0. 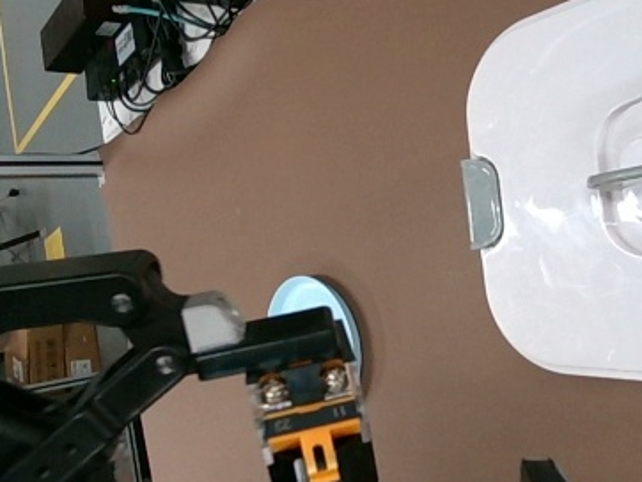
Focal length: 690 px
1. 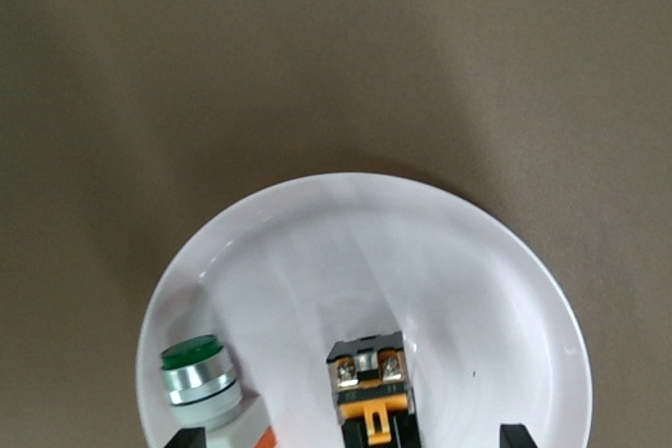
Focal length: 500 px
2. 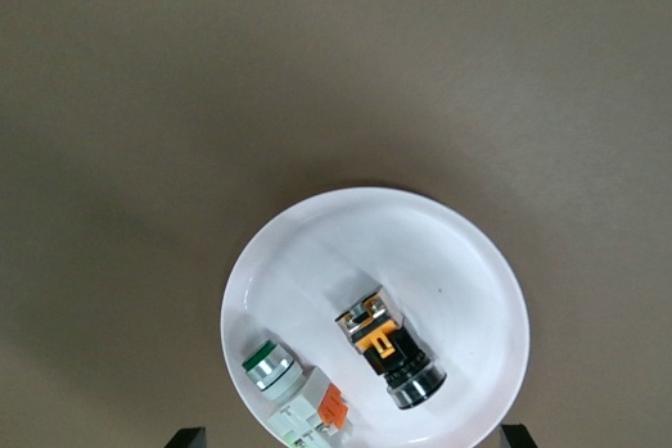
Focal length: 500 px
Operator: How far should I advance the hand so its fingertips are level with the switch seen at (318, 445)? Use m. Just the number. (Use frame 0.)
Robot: 0.031
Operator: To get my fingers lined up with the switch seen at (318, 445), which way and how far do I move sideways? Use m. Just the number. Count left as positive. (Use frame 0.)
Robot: 0.002
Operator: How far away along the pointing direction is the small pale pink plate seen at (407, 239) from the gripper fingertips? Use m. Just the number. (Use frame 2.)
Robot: 0.135
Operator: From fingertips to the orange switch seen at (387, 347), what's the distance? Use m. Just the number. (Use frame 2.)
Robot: 0.110
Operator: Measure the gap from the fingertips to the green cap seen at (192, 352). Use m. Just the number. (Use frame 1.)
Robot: 0.077
